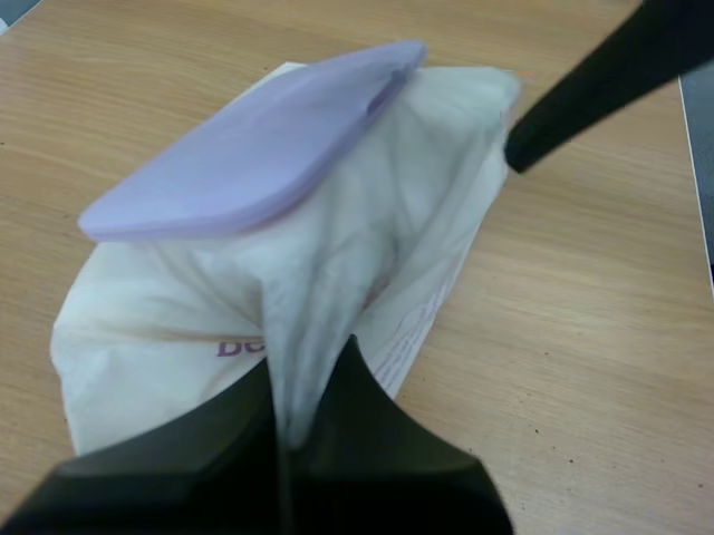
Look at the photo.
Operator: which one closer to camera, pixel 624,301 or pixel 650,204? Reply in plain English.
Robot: The nearer one is pixel 624,301.
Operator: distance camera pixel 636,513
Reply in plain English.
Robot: 167 mm from the camera.
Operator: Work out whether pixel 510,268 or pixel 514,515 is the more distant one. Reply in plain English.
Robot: Pixel 510,268 lies farther out.
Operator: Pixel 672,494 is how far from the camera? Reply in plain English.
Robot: 172 mm from the camera.
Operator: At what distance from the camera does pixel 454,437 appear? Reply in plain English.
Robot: 176 mm or so.
